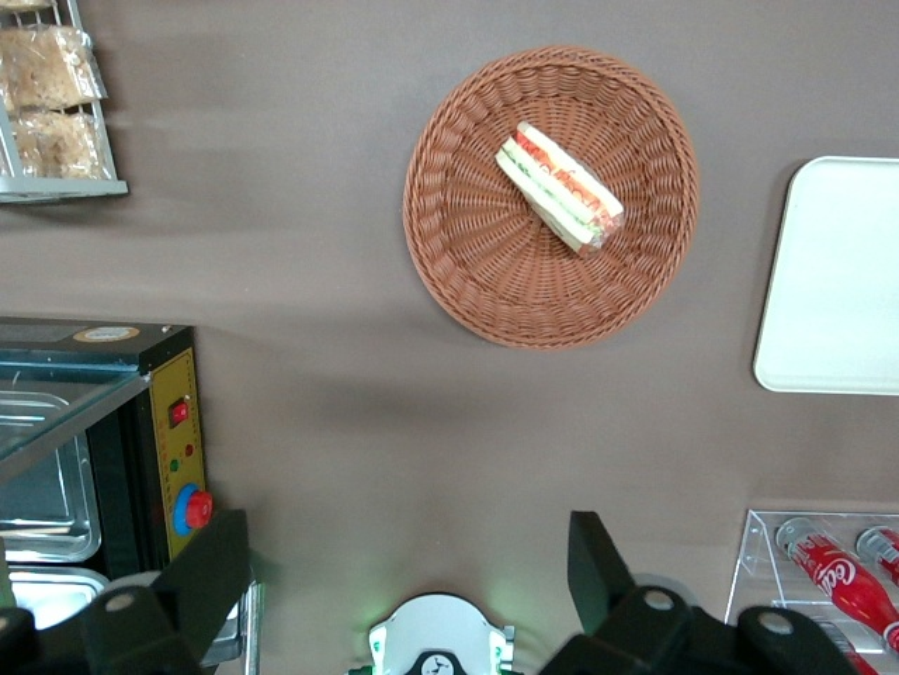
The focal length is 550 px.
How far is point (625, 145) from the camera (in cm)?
56.4
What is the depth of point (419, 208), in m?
0.557
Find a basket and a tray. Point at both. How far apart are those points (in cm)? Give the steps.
Basket: at (488, 259), depth ≈ 60.0 cm
Tray: at (829, 341), depth ≈ 63.6 cm
Gap across the image ≈ 41.4 cm
Depth gap = 63.6 - 60.0 = 3.6 cm
Straight-line distance = sqrt(gap across the image^2 + depth gap^2) = sqrt(41.4^2 + 3.6^2) = 41.6 cm
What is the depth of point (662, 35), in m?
0.549
